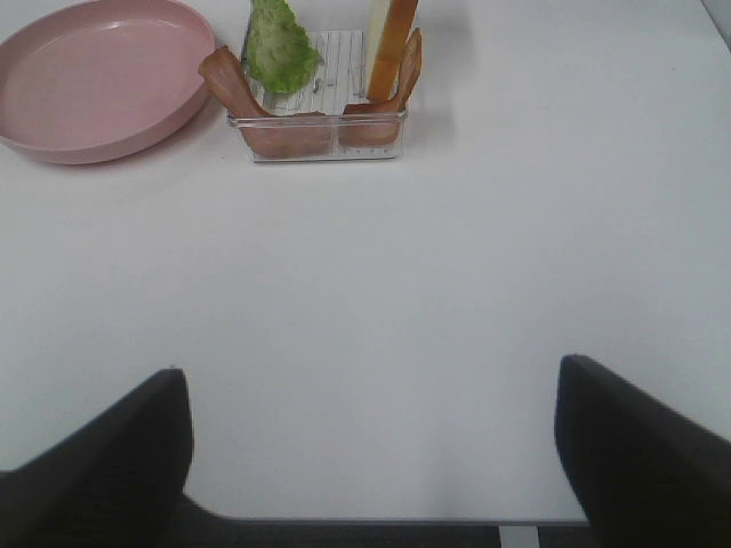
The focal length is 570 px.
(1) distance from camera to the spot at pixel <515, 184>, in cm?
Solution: I'd say 42.2 centimeters.
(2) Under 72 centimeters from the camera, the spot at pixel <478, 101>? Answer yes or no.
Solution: yes
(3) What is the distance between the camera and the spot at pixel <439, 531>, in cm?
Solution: Roughly 30.0 centimeters from the viewpoint.
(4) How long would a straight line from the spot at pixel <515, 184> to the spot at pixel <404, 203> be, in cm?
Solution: roughly 8.3 centimeters
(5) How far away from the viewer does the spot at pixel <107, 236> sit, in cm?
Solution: Around 42.1 centimeters.
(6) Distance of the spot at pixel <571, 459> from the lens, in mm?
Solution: 113 millimeters.
